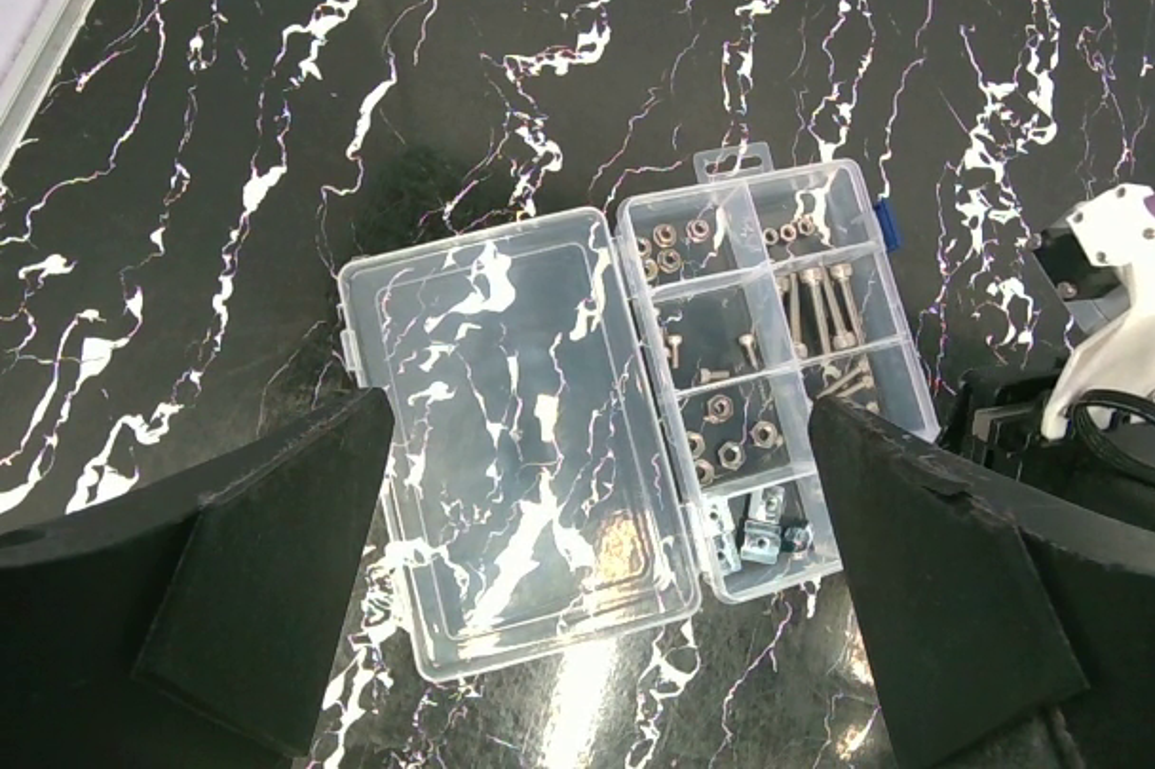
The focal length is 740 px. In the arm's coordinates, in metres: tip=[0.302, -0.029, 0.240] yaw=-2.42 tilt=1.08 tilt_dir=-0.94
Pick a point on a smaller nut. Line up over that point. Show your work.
Smaller nut: at (732, 456)
Going straight down, the gripper lands at: (522, 452)
Gap right in the picture ≈ 0.108 m
Gap up in the picture ≈ -0.001 m
Picture right, in the arm's axes = (cos(yaw), sin(yaw)) = (cos(-2.42), sin(-2.42)) = (-0.751, -0.661)
Picture up, in the arm's axes = (-sin(yaw), cos(yaw)) = (0.661, -0.751)
Move = gap right × picture right + gap up × picture up = 0.108 × (-0.751, -0.661) + (-0.001) × (0.661, -0.751) = (-0.082, -0.071) m
Goal = tip + move = (0.302, -0.029) + (-0.082, -0.071) = (0.220, -0.100) m
Distance to move = √((-0.082)² + (-0.071)²) = 0.108 m
Lined up to begin with (within 0.02 m)? 0.108 ≥ 0.02, so no
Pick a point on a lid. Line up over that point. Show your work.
Lid: at (534, 504)
Going straight down, the gripper lands at: (522, 452)
Gap right in the picture ≈ 0.007 m
Gap up in the picture ≈ -0.026 m
Picture right, in the arm's axes = (cos(yaw), sin(yaw)) = (cos(-2.42), sin(-2.42)) = (-0.751, -0.661)
Picture up, in the arm's axes = (-sin(yaw), cos(yaw)) = (0.661, -0.751)
Move = gap right × picture right + gap up × picture up = 0.007 × (-0.751, -0.661) + (-0.026) × (0.661, -0.751) = (-0.022, 0.015) m
Goal = tip + move = (0.302, -0.029) + (-0.022, 0.015) = (0.280, -0.014) m
Distance to move = √((-0.022)² + 0.015²) = 0.027 m
Lined up to begin with (within 0.02 m)? 0.027 ≥ 0.02, so no
